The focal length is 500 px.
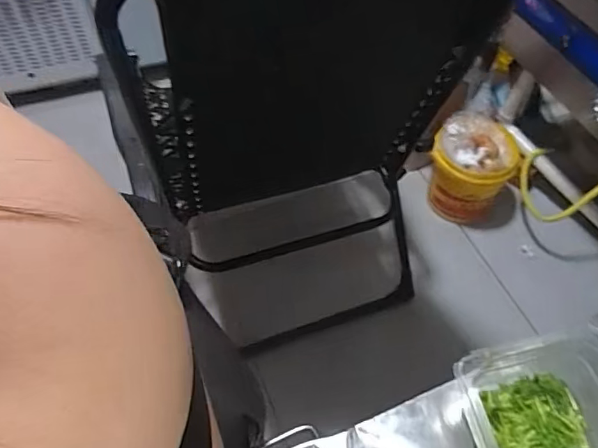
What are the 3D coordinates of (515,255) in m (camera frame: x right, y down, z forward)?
(0.768, 0.112, 1.720)

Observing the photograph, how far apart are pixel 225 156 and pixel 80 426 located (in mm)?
1005

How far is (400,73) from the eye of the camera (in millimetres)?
922

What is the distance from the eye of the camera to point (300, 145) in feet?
3.65

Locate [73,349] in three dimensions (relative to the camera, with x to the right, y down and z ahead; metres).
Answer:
(-0.056, 0.032, 0.131)

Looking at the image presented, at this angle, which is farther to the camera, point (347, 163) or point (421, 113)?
point (347, 163)

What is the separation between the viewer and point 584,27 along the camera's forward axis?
53.46 inches

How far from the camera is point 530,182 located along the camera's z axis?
6.040ft

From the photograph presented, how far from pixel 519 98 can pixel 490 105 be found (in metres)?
0.18

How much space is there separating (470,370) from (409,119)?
23.81 inches

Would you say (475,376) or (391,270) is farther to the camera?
(391,270)

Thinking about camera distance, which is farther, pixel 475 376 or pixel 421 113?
pixel 421 113

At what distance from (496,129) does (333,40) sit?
3.365 feet

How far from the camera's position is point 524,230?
1.74 metres

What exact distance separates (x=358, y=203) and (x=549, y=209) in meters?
0.72

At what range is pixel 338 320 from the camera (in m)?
1.54

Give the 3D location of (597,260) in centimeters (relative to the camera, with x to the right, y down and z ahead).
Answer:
(105.0, 12.8, 168.1)

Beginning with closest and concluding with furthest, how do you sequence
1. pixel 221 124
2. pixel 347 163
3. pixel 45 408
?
pixel 45 408, pixel 221 124, pixel 347 163

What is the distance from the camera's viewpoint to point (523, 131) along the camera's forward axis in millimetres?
1865

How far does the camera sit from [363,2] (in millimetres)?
756

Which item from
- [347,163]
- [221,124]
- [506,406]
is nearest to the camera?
[506,406]

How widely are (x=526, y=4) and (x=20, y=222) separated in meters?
1.72

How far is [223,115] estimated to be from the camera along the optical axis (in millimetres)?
1011
